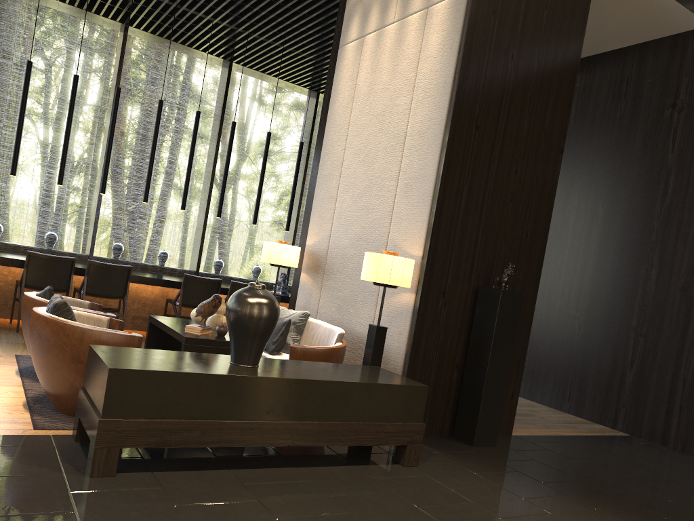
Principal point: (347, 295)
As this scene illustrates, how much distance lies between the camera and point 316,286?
19.3 feet

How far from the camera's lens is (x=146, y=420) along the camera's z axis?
2.88m

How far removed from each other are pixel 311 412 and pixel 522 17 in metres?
3.48

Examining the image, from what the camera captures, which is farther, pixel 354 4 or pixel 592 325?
pixel 592 325

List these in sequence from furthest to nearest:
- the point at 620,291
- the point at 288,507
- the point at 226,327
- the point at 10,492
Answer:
the point at 620,291 → the point at 226,327 → the point at 288,507 → the point at 10,492

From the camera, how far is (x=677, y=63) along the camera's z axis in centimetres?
621

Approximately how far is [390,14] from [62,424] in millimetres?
4278

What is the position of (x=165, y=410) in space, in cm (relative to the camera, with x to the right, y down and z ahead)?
(-89, 56, 294)

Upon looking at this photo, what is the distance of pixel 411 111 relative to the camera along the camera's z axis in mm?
4915

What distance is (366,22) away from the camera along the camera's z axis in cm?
569

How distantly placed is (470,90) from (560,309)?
345 centimetres

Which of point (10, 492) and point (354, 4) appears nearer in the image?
point (10, 492)

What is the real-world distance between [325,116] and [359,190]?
1202 mm

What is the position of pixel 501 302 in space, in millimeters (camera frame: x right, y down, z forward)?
(1167, 51, 4520)

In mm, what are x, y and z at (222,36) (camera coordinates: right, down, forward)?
(-1670, -3486, 8059)

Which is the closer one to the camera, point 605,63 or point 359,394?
point 359,394

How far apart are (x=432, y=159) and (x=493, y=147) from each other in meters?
0.51

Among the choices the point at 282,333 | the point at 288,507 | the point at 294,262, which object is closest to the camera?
the point at 288,507

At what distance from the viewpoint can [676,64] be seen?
20.4 ft

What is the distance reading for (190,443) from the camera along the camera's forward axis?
301 centimetres

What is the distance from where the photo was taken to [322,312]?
18.7ft

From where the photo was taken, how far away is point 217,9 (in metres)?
7.02

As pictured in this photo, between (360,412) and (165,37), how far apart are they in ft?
22.7
